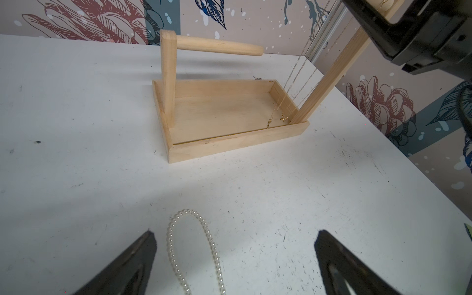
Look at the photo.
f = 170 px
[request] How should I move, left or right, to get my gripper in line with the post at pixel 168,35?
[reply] Left.
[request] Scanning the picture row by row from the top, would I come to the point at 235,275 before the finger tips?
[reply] No.
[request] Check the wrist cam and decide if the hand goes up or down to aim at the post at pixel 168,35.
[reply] Up.
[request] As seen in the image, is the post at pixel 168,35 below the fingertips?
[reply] No.
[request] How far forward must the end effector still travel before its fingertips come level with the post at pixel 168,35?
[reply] 0.157 meters.
